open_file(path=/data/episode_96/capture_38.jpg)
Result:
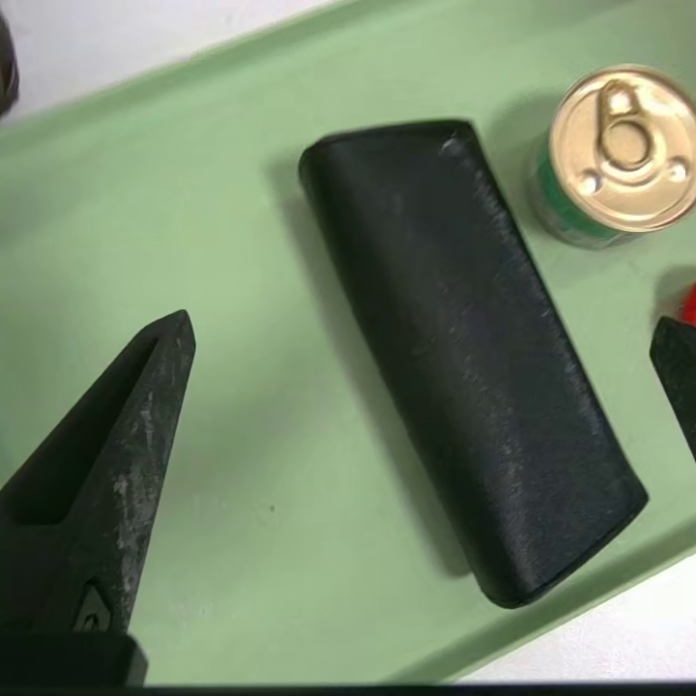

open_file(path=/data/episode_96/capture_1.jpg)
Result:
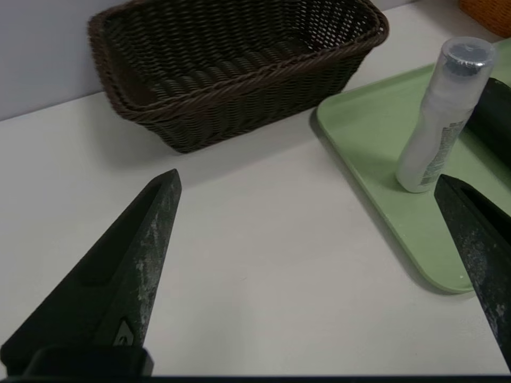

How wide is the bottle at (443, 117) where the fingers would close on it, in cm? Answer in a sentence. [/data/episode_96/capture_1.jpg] A gripper closing on the bottle at (443, 117) needs an opening of about 3.8 cm.
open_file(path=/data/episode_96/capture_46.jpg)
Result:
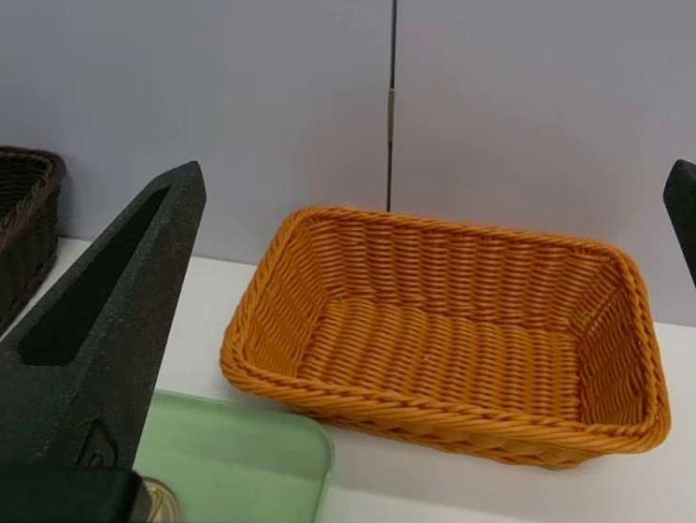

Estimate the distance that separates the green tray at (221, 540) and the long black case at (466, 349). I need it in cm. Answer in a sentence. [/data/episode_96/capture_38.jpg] The long black case at (466, 349) lies at a distance from the green tray at (221, 540) of about 12.1 cm.
